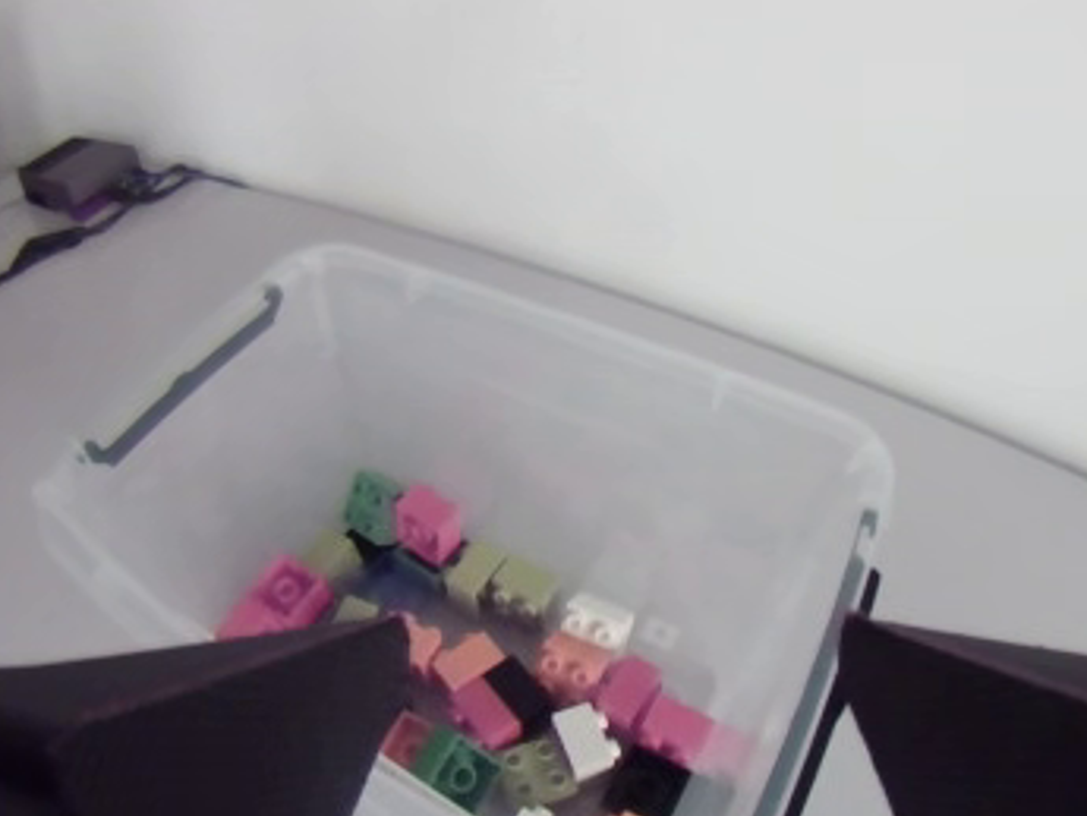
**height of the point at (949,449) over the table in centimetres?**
0.0 centimetres.

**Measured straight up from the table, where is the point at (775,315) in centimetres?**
2.3 centimetres.

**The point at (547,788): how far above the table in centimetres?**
2.5 centimetres.

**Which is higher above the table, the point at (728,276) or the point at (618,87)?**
The point at (618,87).

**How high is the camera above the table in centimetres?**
35.1 centimetres.

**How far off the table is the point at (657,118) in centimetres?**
16.1 centimetres.

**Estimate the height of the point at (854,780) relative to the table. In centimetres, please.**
0.0 centimetres.

